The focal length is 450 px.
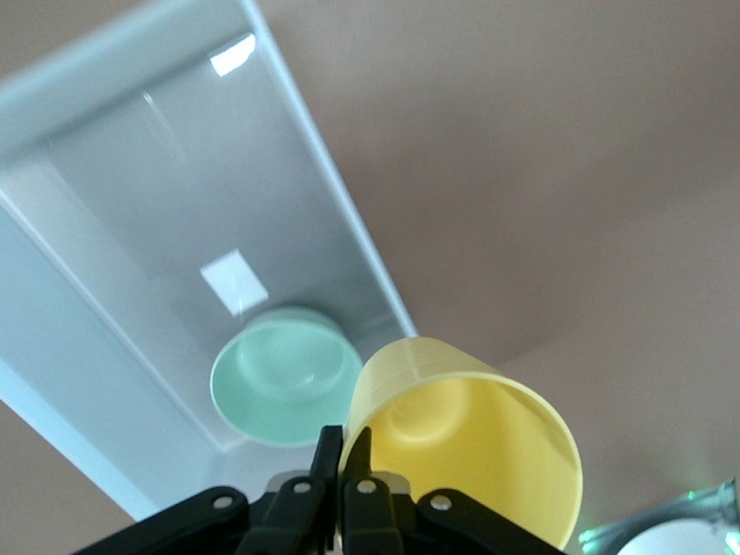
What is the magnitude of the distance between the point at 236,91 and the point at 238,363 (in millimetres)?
217

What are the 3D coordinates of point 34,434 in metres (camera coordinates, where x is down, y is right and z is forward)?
(0.137, -0.307, 0.401)

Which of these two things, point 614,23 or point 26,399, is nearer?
point 26,399

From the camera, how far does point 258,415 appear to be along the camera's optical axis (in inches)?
15.59

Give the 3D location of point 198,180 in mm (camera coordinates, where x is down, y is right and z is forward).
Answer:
(-73, -126, 320)

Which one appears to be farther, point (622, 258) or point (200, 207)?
point (622, 258)

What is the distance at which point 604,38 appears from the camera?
12.09 inches

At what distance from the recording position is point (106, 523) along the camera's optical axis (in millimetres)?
452

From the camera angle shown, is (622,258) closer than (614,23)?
No

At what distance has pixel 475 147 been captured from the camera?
13.00 inches

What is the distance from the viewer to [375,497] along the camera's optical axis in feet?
0.371

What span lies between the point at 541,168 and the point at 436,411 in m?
0.222

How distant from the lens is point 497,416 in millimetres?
188

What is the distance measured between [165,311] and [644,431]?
0.492 meters

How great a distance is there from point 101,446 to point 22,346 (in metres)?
0.085

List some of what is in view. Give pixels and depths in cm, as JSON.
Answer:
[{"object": "bowl", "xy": [287, 375], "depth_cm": 39.8}, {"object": "bin", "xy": [105, 231], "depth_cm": 32.9}, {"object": "cup", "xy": [468, 452], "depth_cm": 19.3}]

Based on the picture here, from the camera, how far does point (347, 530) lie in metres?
0.094

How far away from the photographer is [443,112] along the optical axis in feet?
1.042
